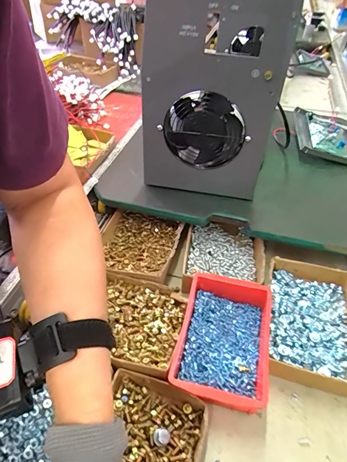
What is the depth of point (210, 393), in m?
0.487
